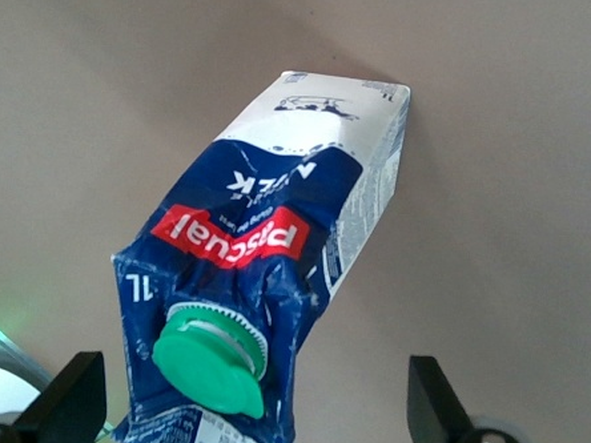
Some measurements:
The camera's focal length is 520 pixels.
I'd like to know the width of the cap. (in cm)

About 3.1 cm.

